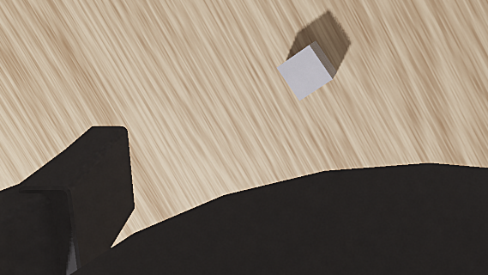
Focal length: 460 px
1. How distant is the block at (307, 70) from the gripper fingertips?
0.268 metres
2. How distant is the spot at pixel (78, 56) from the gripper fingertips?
0.412 metres
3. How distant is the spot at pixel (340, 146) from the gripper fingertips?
0.312 metres
